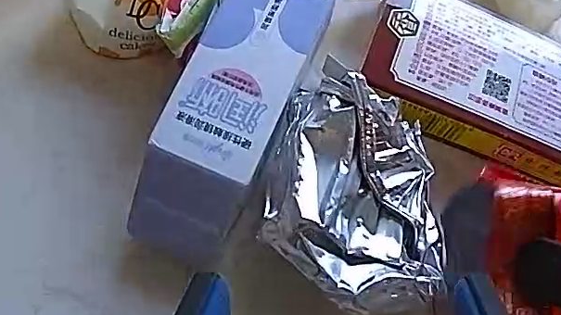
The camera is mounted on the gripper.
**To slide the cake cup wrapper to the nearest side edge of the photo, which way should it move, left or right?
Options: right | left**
left

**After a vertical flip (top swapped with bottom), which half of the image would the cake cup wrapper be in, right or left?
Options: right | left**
left

